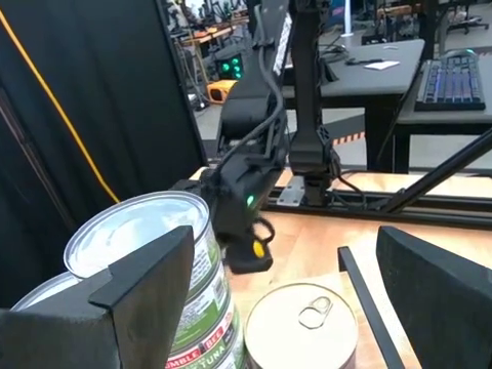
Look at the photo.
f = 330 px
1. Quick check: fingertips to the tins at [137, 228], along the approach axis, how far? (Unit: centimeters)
8
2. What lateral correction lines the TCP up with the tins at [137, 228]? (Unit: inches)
3 left
